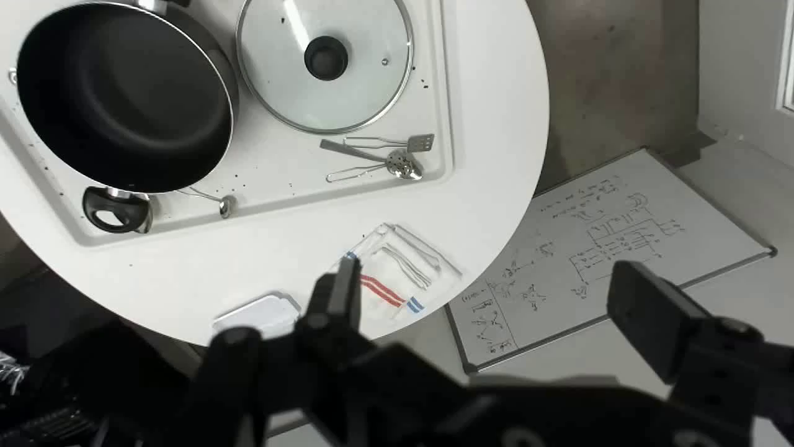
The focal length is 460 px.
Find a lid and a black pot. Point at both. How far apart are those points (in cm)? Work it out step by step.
Lid: pixel (324, 48), depth: about 59.4 cm
Black pot: pixel (128, 81), depth: about 63.7 cm
Gap across the image: about 28.3 cm
Depth gap = 63.7 - 59.4 = 4.3 cm
Straight-line distance = sqrt(gap across the image^2 + depth gap^2) = sqrt(28.3^2 + 4.3^2) = 28.6 cm
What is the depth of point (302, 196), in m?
0.76
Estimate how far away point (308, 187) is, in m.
0.76
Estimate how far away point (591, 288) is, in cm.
127.1
